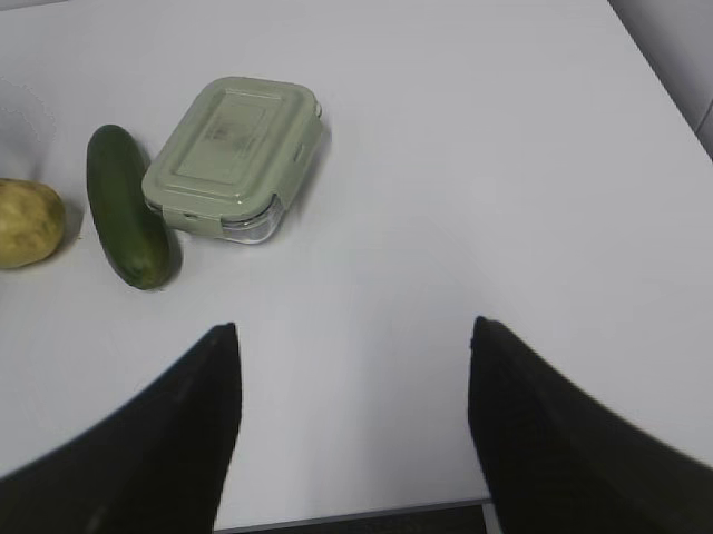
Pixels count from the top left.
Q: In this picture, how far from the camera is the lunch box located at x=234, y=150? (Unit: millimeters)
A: 413 millimeters from the camera.
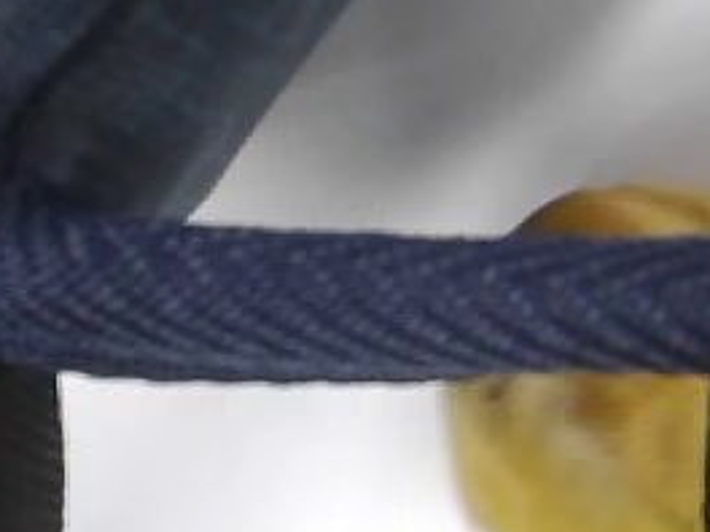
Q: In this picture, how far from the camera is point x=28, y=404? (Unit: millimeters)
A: 108 millimeters from the camera.
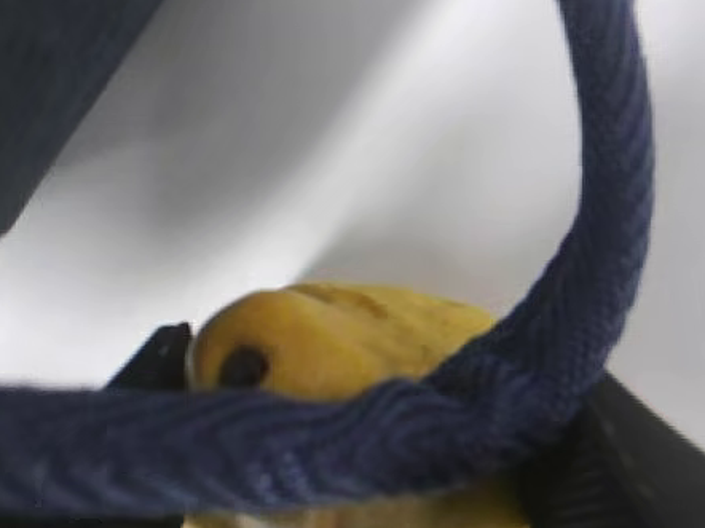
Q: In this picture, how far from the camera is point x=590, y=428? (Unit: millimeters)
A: 88 millimeters from the camera.
